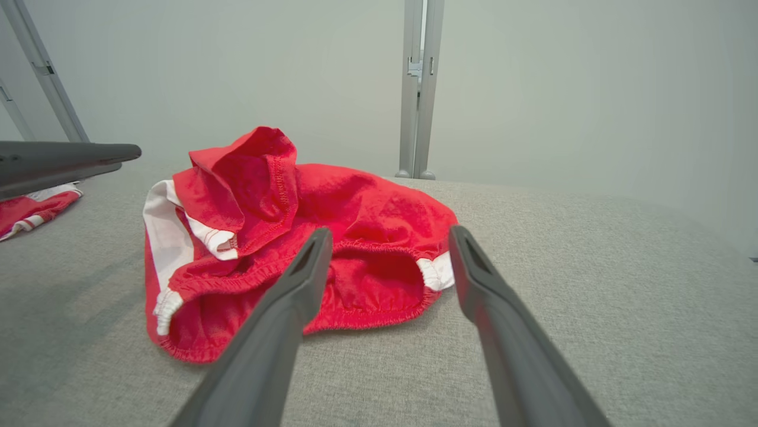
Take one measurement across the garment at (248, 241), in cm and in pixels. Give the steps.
Physical size ≈ 25.9 cm
Opposite edges: (145, 262), (439, 203)
Size in pixels = √((439 − 145)² + (262 − 203)²) = 300 px
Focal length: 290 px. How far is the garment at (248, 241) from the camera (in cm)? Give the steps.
Distance = focal length × physical size ÷ size in pixels = 290 × 25.9 ÷ 300 = 25.0 cm
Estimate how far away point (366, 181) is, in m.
0.26
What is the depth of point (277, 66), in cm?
67.5
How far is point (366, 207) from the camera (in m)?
0.25
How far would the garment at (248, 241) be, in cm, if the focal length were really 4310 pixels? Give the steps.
Distance = focal length × physical size ÷ size in pixels = 4310 × 25.9 ÷ 300 = 372.1 cm
